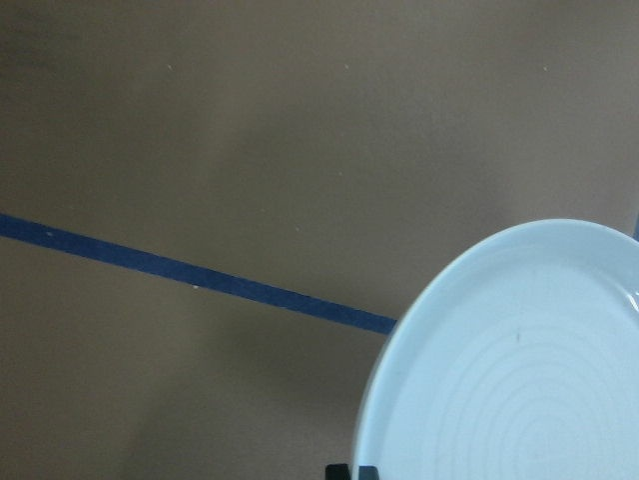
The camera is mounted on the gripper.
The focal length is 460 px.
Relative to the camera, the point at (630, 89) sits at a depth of 313 millimeters.
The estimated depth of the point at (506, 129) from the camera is 285 millimeters.
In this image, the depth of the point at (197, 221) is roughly 232 millimeters.
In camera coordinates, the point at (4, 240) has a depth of 208 millimeters.
